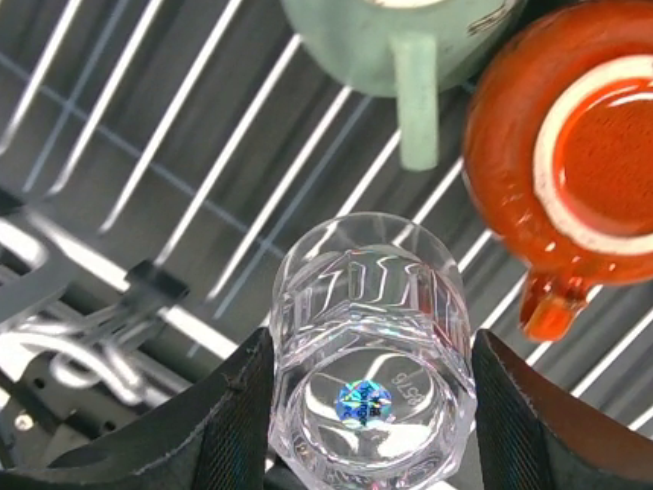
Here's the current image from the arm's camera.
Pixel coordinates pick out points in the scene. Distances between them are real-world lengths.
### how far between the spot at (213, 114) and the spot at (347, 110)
5.8 centimeters

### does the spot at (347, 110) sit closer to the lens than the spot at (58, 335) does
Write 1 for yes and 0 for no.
0

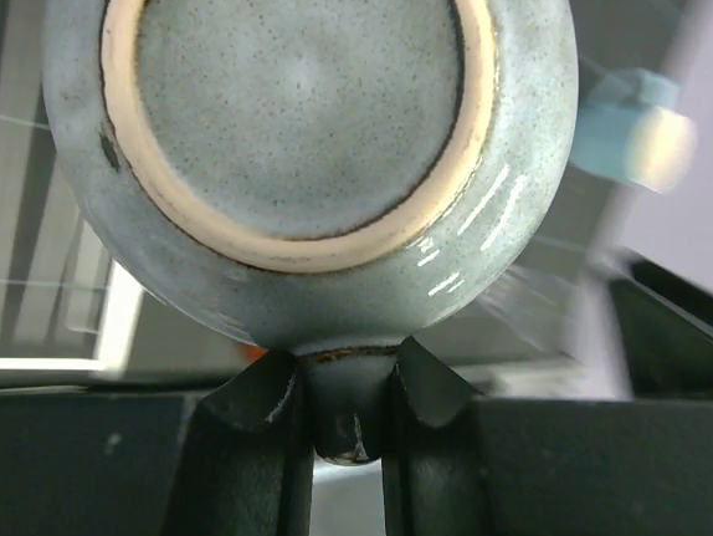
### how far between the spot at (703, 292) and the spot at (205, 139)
35.2 centimeters

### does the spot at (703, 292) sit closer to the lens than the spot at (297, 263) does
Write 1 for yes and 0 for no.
0

